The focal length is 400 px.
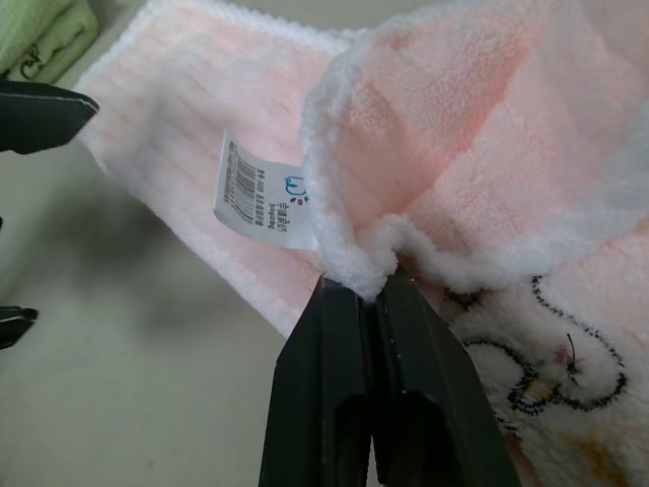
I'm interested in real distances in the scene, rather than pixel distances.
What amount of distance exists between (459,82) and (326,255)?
5.6 centimetres

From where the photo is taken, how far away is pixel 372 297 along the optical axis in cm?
7.2

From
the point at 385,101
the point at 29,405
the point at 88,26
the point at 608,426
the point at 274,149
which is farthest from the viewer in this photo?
the point at 88,26

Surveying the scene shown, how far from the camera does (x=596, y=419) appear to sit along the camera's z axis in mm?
74

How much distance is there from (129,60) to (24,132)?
0.110m

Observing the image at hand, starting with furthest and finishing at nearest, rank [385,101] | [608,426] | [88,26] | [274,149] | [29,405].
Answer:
[88,26]
[29,405]
[274,149]
[385,101]
[608,426]

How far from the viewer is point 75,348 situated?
0.193 meters

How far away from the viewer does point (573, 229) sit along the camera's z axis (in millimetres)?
81

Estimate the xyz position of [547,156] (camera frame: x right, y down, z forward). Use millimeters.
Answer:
(51, -19, 89)

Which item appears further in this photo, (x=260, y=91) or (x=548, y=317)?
(x=260, y=91)

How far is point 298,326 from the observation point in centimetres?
6.8

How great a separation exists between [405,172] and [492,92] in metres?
0.028

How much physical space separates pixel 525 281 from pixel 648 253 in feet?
0.071

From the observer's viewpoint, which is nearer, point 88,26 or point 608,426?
point 608,426

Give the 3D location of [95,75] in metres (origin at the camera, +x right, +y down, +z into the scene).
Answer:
(-0.138, -0.104, 0.243)

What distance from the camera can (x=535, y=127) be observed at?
0.300 feet

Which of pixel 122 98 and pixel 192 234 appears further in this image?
pixel 122 98

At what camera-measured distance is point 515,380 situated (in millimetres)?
81

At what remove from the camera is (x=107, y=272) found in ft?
0.654

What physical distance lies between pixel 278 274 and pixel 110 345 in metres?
0.114

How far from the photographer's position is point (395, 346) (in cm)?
6.3

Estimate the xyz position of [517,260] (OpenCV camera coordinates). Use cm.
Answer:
(4.2, 0.4, 8.4)

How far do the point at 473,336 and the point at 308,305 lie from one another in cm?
3.8
